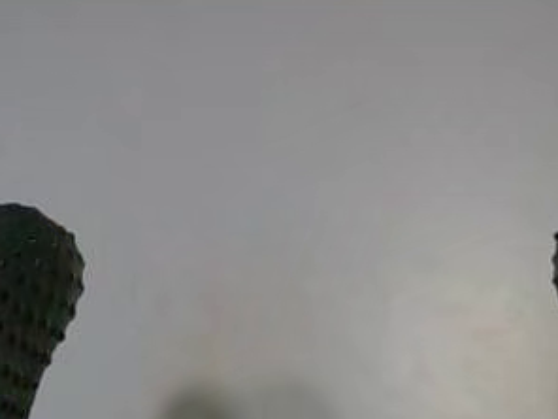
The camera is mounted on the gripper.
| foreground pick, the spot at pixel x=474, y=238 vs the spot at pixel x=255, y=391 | The spot at pixel x=255, y=391. |
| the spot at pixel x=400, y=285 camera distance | 17.0 cm. |
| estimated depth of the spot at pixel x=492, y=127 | 21.4 cm. |
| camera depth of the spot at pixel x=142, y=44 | 26.0 cm. |
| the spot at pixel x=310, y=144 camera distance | 21.1 cm. |
